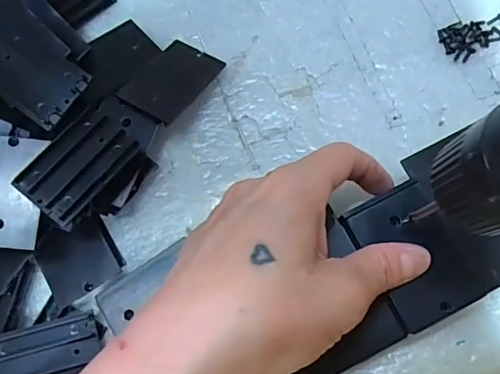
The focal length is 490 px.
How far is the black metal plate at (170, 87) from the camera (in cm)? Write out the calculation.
Edge pixels: (116, 95), (225, 64)
Physical size ~ 6.4 cm
Apparent size = sqrt((225 - 116)**2 + (95 - 64)**2) = 113 px
Depth = focal length * physical size / apparent size = 490 * 6.4 / 113 = 27.8 cm
